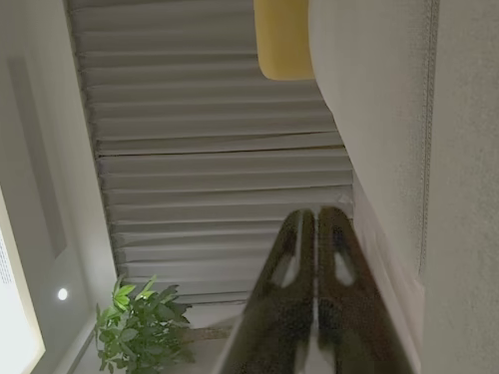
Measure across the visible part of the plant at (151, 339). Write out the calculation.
Physical size ≈ 57.7 cm
Endpoints: (98, 345), (181, 337)
Size in the image = √((181 − 98)² + (345 − 337)²) = 83 px
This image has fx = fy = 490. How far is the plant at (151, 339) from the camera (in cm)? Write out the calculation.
Depth = focal length × physical size ÷ size in the image = 490 × 57.7 ÷ 83 = 340.6 cm
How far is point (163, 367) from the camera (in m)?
3.569
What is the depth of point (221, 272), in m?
4.264
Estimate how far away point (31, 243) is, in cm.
348.3
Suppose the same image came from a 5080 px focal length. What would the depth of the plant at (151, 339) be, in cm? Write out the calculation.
Depth = focal length × physical size ÷ size in the image = 5080 × 57.7 ÷ 83 = 3531.5 cm
